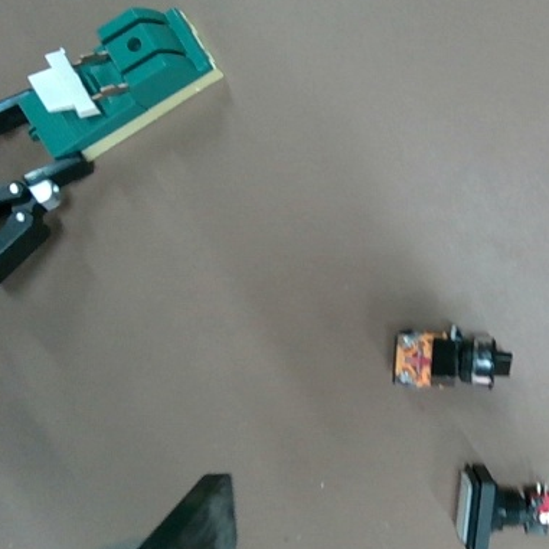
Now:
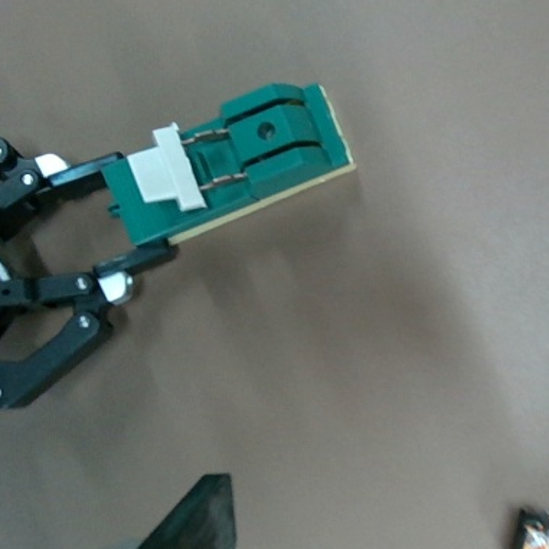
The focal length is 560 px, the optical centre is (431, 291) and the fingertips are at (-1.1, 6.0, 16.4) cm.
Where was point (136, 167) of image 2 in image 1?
[37, 85]
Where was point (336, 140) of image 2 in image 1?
[198, 51]
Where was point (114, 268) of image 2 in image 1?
[40, 177]
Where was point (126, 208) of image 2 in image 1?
[41, 128]
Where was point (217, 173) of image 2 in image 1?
[104, 85]
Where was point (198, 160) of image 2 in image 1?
[88, 79]
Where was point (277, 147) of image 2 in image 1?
[145, 55]
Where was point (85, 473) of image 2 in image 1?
[51, 357]
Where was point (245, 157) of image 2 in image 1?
[122, 67]
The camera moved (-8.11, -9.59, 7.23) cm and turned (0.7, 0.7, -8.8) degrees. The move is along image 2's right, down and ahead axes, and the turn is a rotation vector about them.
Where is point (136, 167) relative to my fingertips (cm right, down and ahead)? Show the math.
Same point in image 1: (37, 85)
Lens distortion: small
Corrected for the turn = (37, 85) rotated by (-0.7, -0.7, 8.8) degrees = (65, 33)
Parallax in y = 33 - 167 = -134 px
Pixels from centre = 33 - 291 = -258 px
Depth = (focal length · move down - pixels from centre · move ahead) / parallax = (560 · (-9.59) - (-258) · 7.23) / (-134) = (-5370.4 - (-1865.34)) / (-134) = -3505.06 / (-134) = 26.2 cm
Right of the camera ≈ -14.0 cm
Down from the camera ≈ -5.8 cm
Offset = (right, down, depth) - fingertips = (-14.0, -5.8, 26.2) - (-1.1, 6.0, 16.4) = (-12.9, -11.8, 9.8) cm
Is that point where the fingertips would close? no
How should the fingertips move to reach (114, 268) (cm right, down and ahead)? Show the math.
Same point in image 1: (40, 177)
Lens distortion: small
Corrected for the turn = (40, 177) rotated by (-0.7, -0.7, 8.8) degrees = (53, 124)
Parallax in y = 124 - 268 = -144 px
Pixels from centre = 124 - 291 = -167 px
Depth = (focal length · move down - pixels from centre · move ahead) / parallax = (560 · (-9.59) - (-167) · 7.23) / (-144) = (-5370.4 - (-1207.41)) / (-144) = -4162.99 / (-144) = 28.9 cm
Right of the camera = (x - centre x) · depth / focal length = (114 - 431) · 28.9 / 560 = -16.4 cm
Down from the camera = (y - centre y) · depth / focal length = (268 - 291) · 28.9 / 560 = -1.2 cm
Offset = (right, down, depth) - fingertips = (-16.4, -1.2, 28.9) - (-1.1, 6.0, 16.4) = (-15.3, -7.2, 12.5) cm
Is that point where the fingertips would close? no
